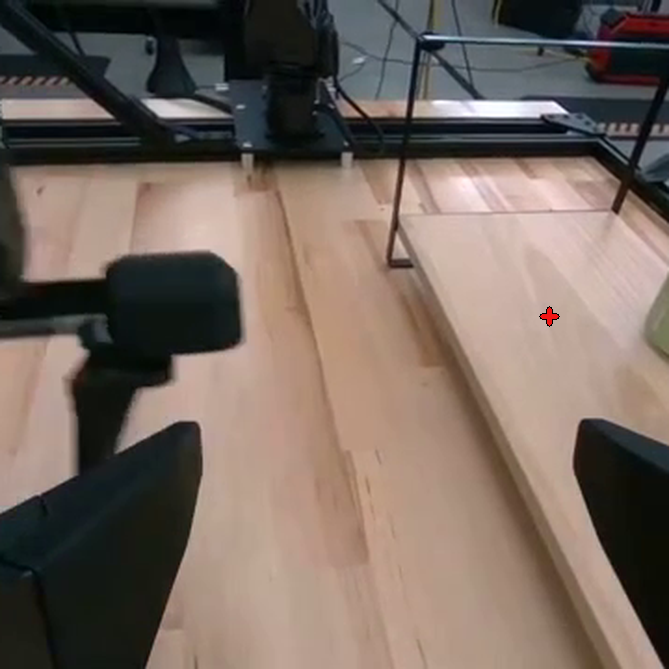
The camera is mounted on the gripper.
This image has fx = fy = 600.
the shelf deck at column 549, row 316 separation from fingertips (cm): 32.2
